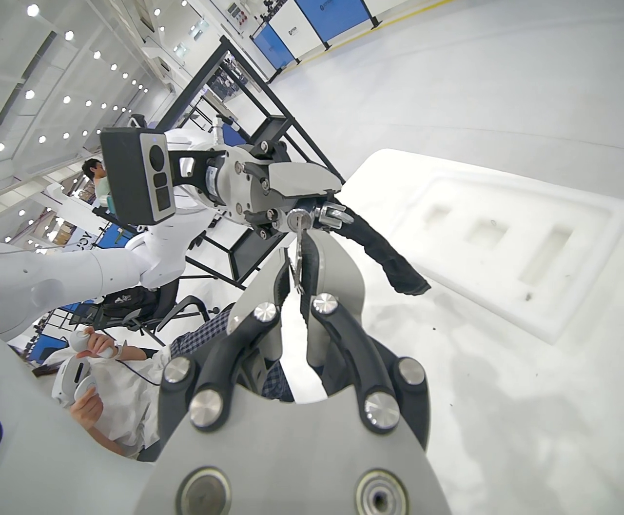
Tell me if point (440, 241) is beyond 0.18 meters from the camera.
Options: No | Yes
Yes
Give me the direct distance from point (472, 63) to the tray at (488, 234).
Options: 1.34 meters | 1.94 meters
1.94 meters
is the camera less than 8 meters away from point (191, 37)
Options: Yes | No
Yes
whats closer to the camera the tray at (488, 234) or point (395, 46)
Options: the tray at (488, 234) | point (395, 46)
the tray at (488, 234)
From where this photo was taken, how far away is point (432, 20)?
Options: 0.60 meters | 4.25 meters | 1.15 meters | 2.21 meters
2.21 meters
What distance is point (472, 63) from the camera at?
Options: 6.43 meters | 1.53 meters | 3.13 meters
1.53 meters
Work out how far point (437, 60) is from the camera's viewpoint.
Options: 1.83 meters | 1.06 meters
1.83 meters
